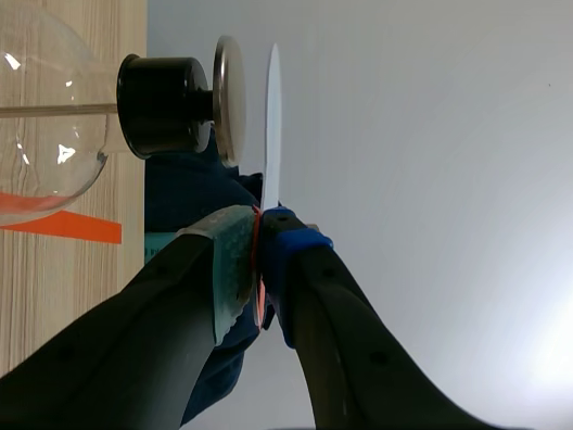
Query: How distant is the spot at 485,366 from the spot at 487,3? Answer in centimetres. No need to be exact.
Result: approximately 127 centimetres
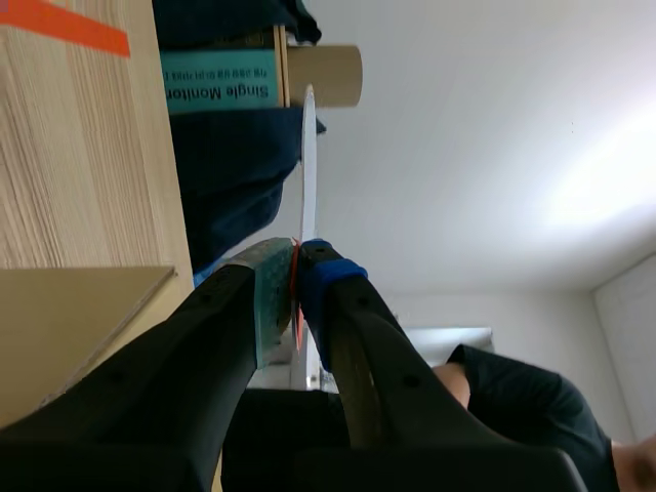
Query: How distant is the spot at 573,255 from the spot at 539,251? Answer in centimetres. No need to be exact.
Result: approximately 20 centimetres
